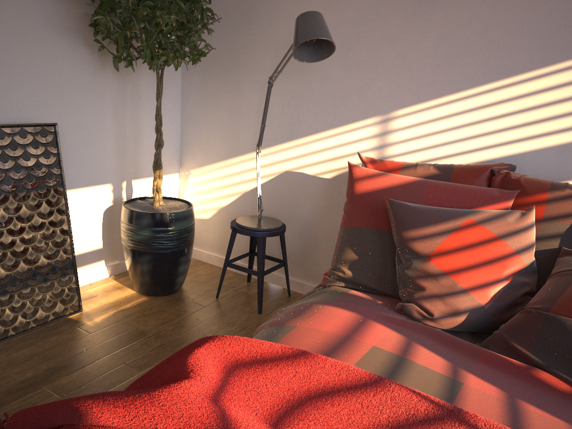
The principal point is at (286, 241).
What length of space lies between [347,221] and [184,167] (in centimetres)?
174

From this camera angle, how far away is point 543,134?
2313 millimetres

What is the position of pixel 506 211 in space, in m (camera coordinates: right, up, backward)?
(0.90, 0.12, -2.02)

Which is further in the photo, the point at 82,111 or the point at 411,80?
the point at 82,111

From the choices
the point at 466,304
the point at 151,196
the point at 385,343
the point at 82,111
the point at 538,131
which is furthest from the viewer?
the point at 151,196

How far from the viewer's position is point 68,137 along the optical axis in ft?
9.10

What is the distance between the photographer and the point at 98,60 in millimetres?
2820

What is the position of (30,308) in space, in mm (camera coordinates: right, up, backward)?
(-1297, -340, -2510)

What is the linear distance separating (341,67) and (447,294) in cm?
155

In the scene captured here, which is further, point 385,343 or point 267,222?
point 267,222

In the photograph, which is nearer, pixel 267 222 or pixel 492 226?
pixel 492 226

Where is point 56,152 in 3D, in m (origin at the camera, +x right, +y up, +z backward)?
(-1.18, 0.46, -2.54)

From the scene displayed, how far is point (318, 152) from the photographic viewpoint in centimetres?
296

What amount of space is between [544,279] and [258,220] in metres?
1.58

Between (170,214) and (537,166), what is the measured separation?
1928mm

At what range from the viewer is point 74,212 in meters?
2.92

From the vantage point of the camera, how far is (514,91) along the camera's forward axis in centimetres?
234

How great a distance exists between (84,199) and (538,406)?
2.58 metres

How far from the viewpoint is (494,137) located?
7.96 feet

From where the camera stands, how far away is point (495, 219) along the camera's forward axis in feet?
6.43

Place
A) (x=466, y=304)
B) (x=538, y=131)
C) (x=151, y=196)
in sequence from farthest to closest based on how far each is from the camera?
(x=151, y=196) > (x=538, y=131) > (x=466, y=304)

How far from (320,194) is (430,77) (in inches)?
35.7

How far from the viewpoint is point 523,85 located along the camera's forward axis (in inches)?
90.9
